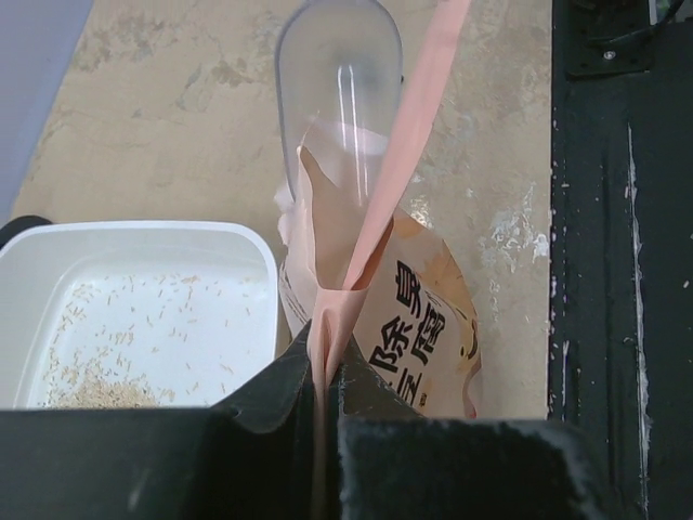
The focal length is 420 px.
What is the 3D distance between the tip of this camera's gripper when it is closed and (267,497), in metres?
0.093

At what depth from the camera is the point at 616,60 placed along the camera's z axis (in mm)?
388

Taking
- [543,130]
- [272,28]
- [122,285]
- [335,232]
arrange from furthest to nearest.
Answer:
[272,28] > [122,285] > [543,130] > [335,232]

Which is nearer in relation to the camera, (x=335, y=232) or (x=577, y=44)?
(x=335, y=232)

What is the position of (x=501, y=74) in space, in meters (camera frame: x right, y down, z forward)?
(0.153, -0.194, 0.431)

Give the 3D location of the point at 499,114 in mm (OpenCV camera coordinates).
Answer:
(145, -148, 417)

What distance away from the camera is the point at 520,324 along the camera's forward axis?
0.352m

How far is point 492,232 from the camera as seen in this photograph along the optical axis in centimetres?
38.3

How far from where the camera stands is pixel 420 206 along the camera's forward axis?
41.1 cm

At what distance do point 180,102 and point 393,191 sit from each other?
22.17 inches

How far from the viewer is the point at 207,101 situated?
0.545 meters

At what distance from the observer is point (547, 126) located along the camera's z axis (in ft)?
1.308

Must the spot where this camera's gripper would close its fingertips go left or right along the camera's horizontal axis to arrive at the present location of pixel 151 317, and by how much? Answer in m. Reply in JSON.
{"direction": "left", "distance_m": 0.213}

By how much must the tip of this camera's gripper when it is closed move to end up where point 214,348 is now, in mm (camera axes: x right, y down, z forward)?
(-131, 61, 276)

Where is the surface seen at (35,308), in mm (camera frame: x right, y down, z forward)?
(-369, 52, 484)

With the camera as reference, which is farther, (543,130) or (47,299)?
(47,299)

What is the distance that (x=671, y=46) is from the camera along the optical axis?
1.244 feet

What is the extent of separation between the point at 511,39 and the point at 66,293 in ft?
1.914

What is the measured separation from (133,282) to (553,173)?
457 mm

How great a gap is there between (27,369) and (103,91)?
0.402m

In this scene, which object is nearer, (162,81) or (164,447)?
(164,447)

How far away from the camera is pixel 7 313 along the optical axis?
1.512ft

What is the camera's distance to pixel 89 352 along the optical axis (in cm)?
47.0

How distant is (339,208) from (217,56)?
527 millimetres

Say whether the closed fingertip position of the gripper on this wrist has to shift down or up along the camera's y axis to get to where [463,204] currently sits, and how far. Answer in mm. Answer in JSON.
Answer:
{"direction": "up", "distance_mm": 80}

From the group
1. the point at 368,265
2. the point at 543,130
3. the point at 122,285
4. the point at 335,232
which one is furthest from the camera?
the point at 122,285

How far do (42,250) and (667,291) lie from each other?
0.605 meters
